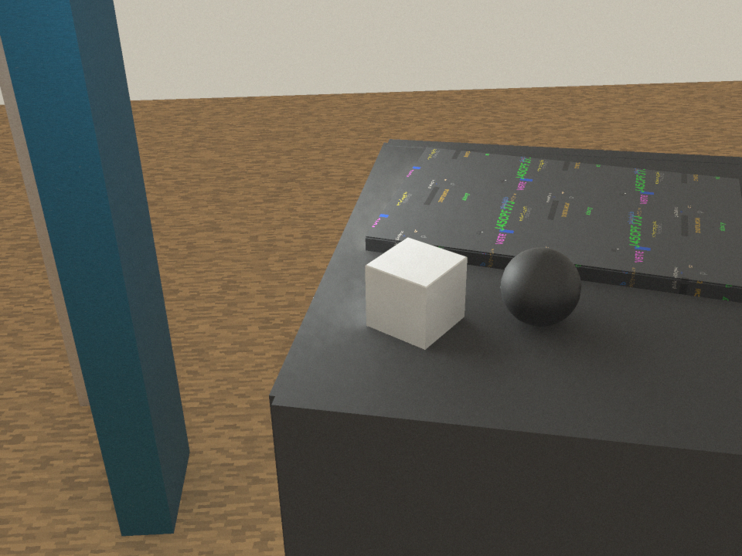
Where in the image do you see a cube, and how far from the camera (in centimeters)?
(416, 292), 42.4 centimeters

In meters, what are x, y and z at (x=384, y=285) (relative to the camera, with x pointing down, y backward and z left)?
(0.004, -0.436, -0.007)

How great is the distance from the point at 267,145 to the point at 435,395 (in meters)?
3.977

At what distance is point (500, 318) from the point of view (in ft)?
1.520

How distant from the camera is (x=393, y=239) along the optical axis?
525 mm

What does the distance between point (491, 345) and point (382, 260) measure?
0.240 ft

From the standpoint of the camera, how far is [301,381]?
417 millimetres

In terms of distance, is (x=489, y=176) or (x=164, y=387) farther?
(x=164, y=387)

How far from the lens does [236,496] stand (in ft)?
7.091

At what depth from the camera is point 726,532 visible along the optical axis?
39.0 centimetres

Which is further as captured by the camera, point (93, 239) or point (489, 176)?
point (93, 239)

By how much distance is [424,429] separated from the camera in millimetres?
392

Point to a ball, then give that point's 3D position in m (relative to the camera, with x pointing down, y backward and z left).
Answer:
[540,286], at (0.005, -0.430, -0.088)

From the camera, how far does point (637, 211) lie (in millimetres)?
554

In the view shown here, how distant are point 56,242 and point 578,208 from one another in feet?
4.296

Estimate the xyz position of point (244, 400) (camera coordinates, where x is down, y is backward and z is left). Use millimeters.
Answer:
(368, -2499, 380)

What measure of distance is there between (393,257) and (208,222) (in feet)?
10.386

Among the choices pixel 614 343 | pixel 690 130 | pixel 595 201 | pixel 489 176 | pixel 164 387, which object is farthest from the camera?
pixel 690 130

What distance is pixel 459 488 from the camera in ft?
1.334
